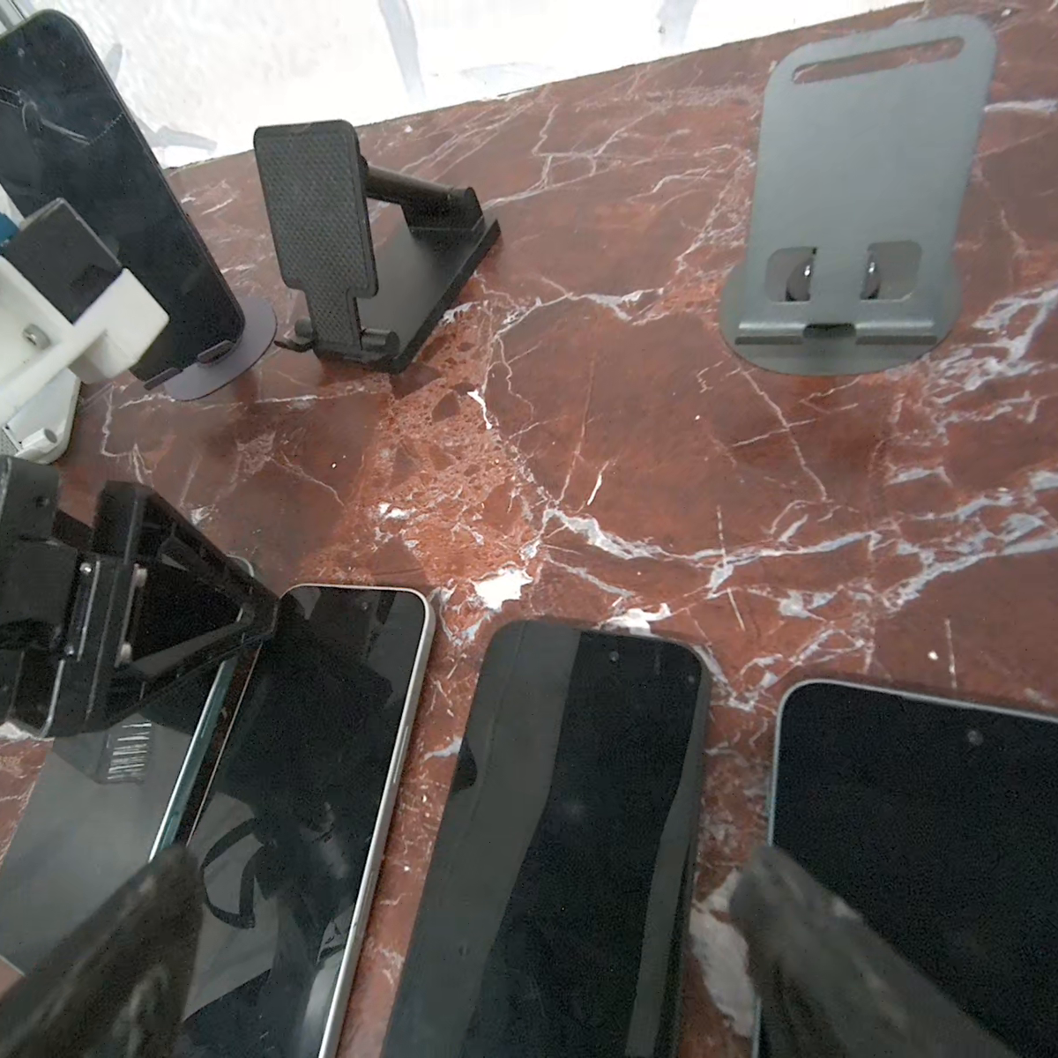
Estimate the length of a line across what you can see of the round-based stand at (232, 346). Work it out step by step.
Actual size ≈ 8.1 cm
Edge pixels: (181, 400), (272, 306)
Apparent size = √((272 − 181)² + (400 − 306)²) = 131 px
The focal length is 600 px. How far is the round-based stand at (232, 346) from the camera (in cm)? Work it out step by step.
Depth = focal length × actual size / apparent size = 600 × 8.1 / 131 = 37.1 cm
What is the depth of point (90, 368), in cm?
19.9
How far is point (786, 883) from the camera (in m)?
0.081
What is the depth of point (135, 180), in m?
0.293
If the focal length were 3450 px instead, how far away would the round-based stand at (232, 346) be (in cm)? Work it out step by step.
Depth = focal length × actual size / apparent size = 3450 × 8.1 / 131 = 213.3 cm
